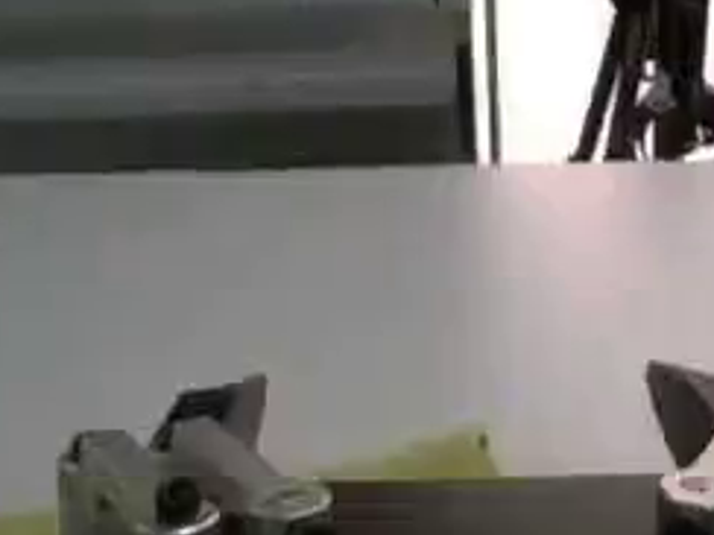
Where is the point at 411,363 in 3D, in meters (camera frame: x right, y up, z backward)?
(0.024, -0.040, -0.411)

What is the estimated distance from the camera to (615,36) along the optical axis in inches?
49.88

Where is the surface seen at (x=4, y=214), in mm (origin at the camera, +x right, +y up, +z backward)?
(-215, 34, -615)

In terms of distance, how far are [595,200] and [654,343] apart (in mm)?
162

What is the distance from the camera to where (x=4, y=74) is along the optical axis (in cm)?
124.5

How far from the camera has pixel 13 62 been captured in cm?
128.4

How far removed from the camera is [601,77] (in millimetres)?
1322

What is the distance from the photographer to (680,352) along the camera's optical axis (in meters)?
0.40

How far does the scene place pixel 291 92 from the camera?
3.604 ft

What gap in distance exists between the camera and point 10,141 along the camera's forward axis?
154.5 centimetres

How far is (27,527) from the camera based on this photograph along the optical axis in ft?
1.11

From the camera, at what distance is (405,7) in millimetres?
1372

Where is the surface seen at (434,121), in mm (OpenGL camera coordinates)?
(117, 217, -1418)

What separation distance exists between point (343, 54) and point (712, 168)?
2.174 feet

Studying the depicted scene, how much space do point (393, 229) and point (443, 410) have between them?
177 mm

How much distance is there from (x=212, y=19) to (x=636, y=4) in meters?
0.62

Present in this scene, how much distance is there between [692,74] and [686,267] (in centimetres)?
63.9
